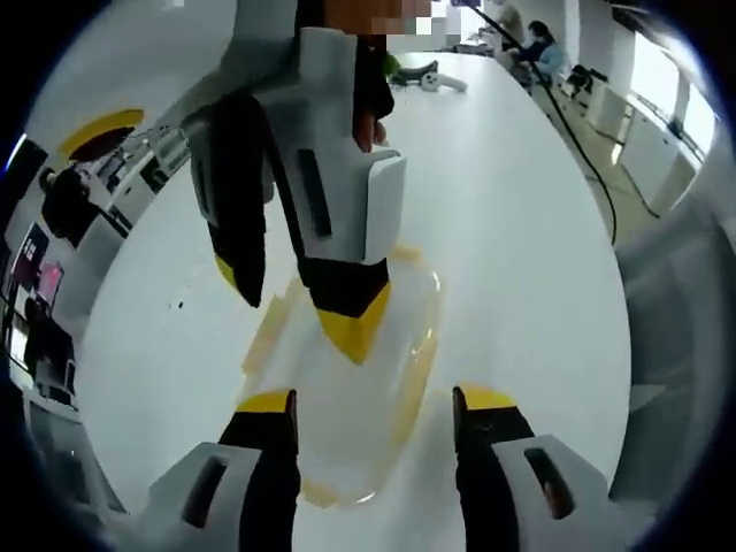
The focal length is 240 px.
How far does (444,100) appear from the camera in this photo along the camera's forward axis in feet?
1.590

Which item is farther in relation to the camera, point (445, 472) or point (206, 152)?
point (445, 472)

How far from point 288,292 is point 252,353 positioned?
3.11 inches

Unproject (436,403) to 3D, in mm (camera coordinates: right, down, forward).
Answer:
(52, 104, 179)

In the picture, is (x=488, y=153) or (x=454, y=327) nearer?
(x=454, y=327)

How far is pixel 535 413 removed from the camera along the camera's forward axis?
15.3 centimetres

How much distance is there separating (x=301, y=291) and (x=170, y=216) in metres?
0.495

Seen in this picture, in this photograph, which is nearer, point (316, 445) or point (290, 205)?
point (290, 205)

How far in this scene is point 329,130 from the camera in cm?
5.1

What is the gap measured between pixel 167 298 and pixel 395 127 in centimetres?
52.6

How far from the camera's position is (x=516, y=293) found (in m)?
0.214

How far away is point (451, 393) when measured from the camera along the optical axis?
7.12 inches

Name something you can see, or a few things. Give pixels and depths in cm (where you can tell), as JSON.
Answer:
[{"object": "white bench", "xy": [518, 265], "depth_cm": 22.9}, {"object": "clear container", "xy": [345, 403]}]

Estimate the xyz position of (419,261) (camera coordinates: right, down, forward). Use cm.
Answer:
(4.7, -1.6, 25.2)

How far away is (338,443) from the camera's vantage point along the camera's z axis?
0.173 m

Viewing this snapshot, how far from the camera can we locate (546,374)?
0.168 metres

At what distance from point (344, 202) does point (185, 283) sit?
0.377 metres

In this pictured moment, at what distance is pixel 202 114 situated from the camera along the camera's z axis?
62 millimetres
